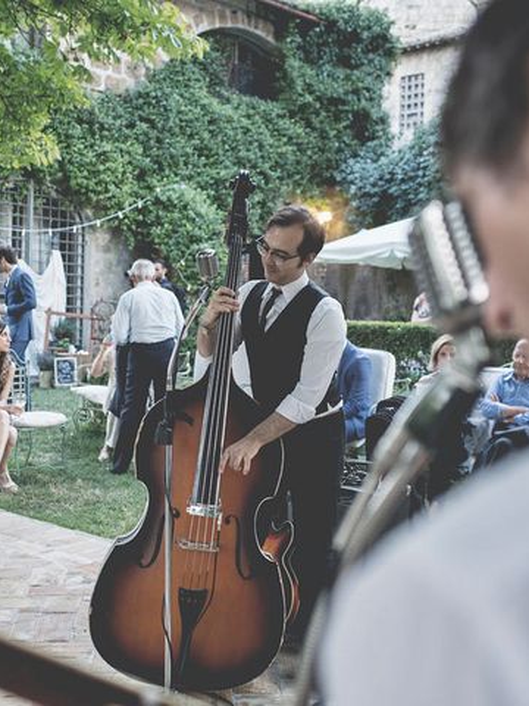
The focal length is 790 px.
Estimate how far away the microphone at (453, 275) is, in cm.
76.3
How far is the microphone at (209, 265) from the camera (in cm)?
301.4
